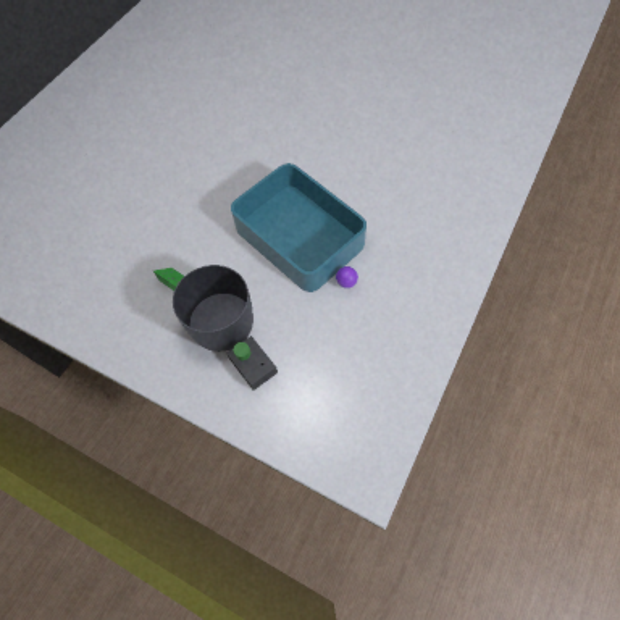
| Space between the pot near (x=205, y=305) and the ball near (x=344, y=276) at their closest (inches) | 6.2in |
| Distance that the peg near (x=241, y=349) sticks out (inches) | 0.7in |
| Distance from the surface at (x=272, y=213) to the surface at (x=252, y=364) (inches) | 12.8in |
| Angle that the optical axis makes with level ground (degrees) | 64° |
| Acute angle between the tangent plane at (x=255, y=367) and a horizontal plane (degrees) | 2° |
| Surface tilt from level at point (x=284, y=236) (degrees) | 0° |
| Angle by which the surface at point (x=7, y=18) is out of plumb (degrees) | 0° |
